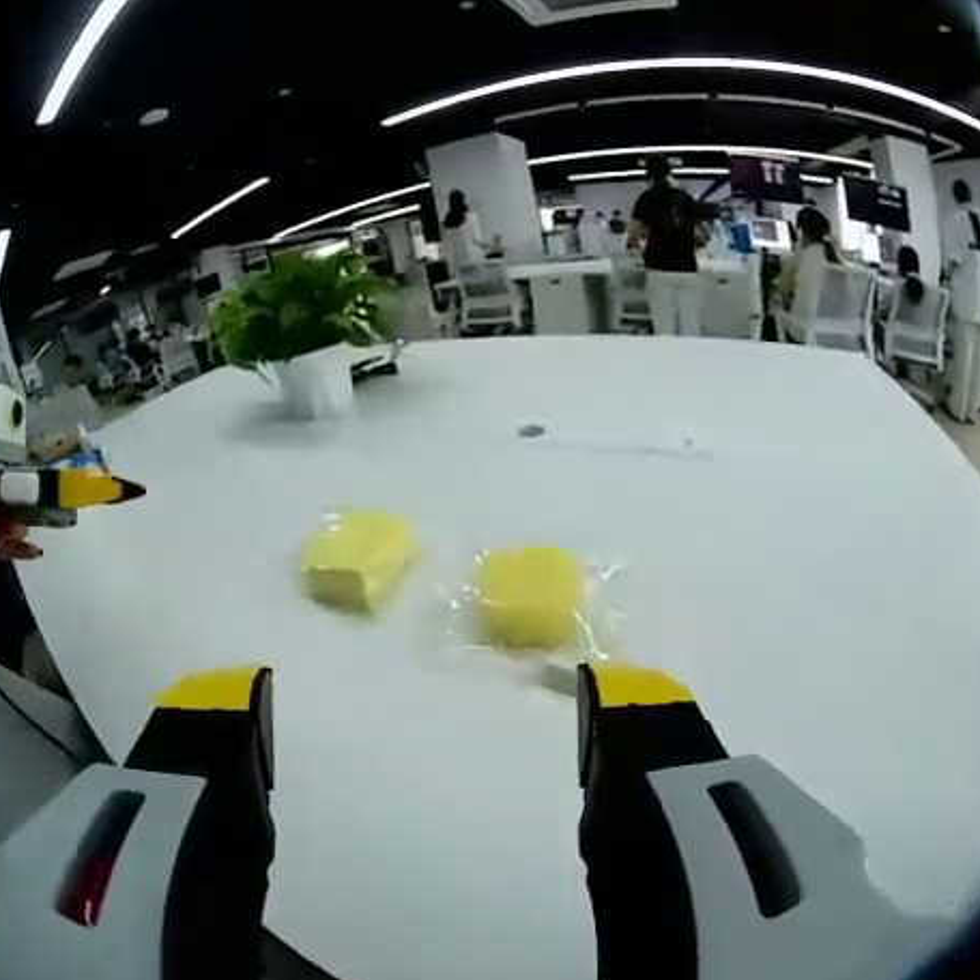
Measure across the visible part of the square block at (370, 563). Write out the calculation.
Actual size ≈ 9.5 cm
Opposite edges: (307, 542), (407, 576)
Size in pixels = √((407 − 307)² + (576 − 542)²) = 106 px
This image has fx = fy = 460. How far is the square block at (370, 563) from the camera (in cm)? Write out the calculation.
Depth = focal length × actual size / size in pixels = 460 × 9.5 / 106 = 41.2 cm
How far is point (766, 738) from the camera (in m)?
0.175
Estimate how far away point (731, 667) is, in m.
0.229
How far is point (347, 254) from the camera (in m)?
0.787
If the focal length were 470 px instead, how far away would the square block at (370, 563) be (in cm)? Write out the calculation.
Depth = focal length × actual size / size in pixels = 470 × 9.5 / 106 = 42.1 cm
